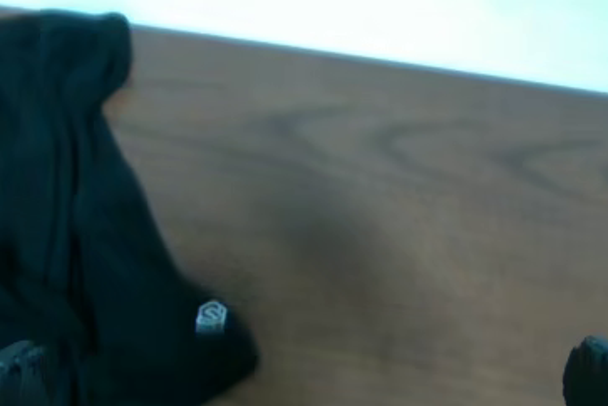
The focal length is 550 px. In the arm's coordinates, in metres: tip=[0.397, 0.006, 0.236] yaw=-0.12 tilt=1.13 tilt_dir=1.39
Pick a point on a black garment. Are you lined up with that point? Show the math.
Black garment: pixel (27, 182)
Where the gripper would land if lowered straight down: below the image
Error right in the image ~ -0.165 m
Error up in the image ~ 0.187 m
Image right, in the arm's axes = (cos(yaw), sin(yaw)) = (cos(-0.12), sin(-0.12)) = (0.993, -0.120)
Image up, in the arm's axes = (-sin(yaw), cos(yaw)) = (0.120, 0.993)
Move = error right * image right + error up * image up = -0.165 * (0.993, -0.120) + 0.187 * (0.120, 0.993) = (-0.141, 0.205) m
Target = tip + move = (0.397, 0.006) + (-0.141, 0.205) = (0.256, 0.211) m
Distance to move = sqrt((-0.141)**2 + 0.205**2) = 0.249 m
Lined up (within 0.02 m)? 0.249 >= 0.02, so no
